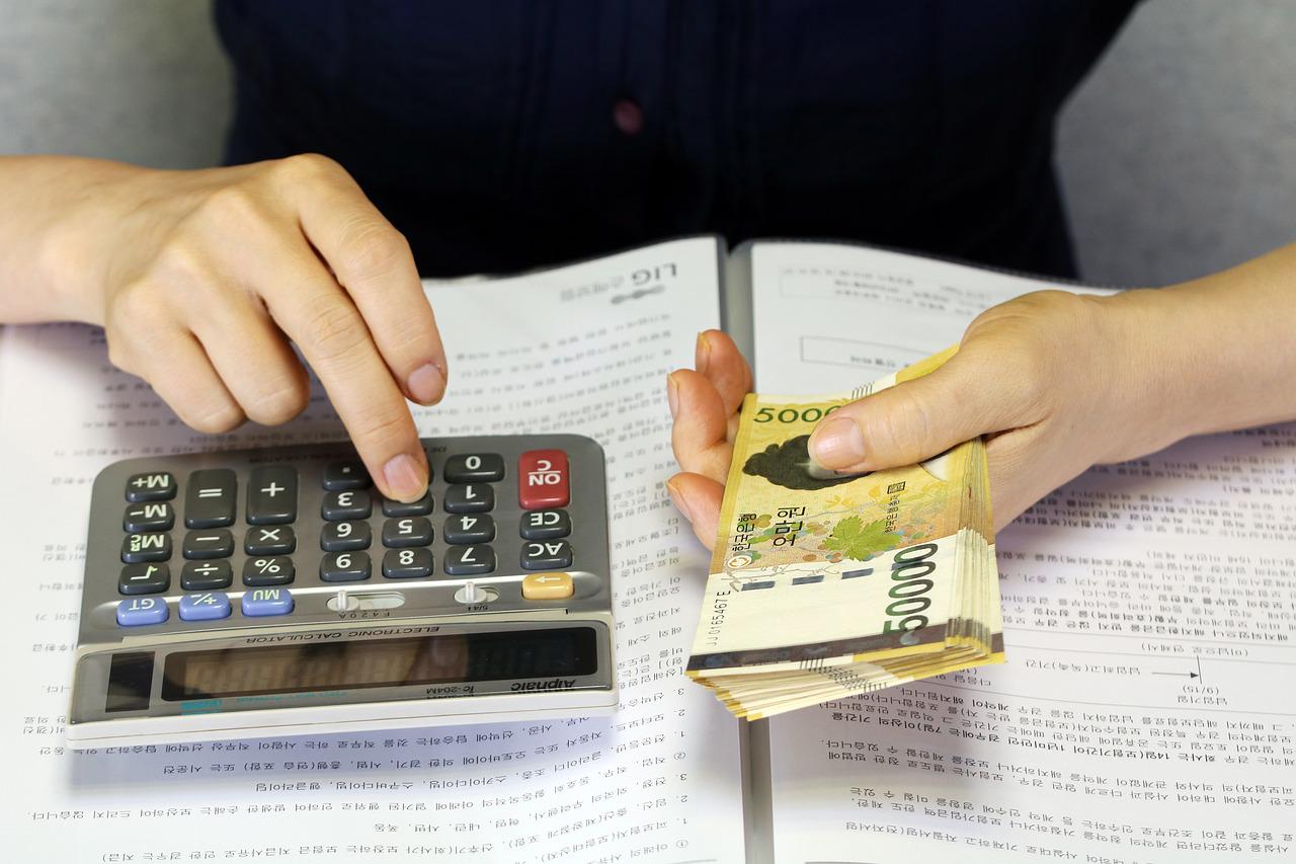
Prompt: Compute the real length of the calculator display screen. (Unit: centimeters)
Response: about 11.8cm

